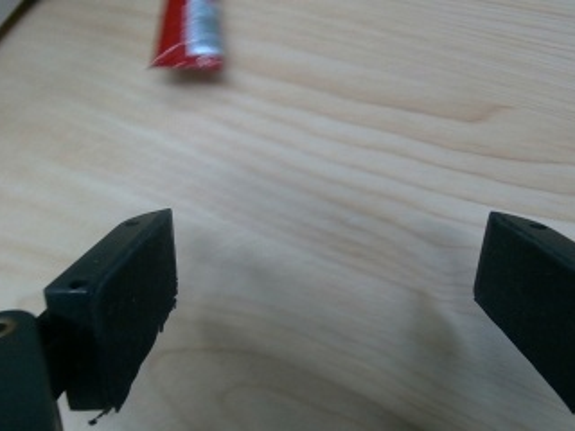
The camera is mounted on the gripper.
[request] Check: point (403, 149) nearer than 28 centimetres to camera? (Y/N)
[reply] Y
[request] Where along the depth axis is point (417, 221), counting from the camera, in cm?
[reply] roughly 12.5 centimetres
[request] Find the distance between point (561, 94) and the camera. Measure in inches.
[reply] roughly 6.0 inches
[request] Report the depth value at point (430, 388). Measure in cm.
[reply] roughly 10.2 centimetres
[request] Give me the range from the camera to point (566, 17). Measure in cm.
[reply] roughly 17.3 centimetres
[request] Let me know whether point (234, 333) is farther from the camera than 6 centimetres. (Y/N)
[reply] Y
